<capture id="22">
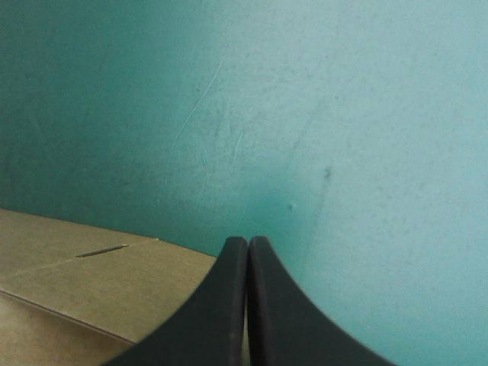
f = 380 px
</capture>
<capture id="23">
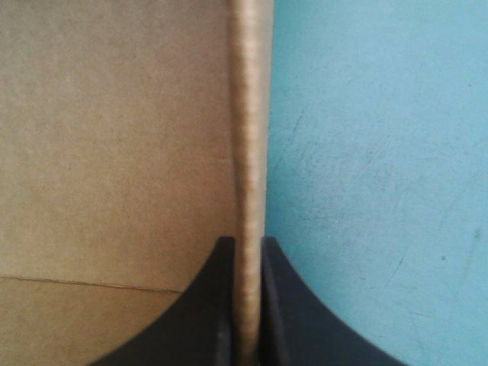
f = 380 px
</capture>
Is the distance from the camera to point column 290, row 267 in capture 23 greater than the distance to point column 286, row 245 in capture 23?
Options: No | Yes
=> No
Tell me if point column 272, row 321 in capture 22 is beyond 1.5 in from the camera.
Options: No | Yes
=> Yes
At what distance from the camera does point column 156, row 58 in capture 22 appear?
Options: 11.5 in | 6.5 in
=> 11.5 in
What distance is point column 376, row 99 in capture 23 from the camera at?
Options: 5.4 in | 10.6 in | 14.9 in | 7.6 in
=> 14.9 in
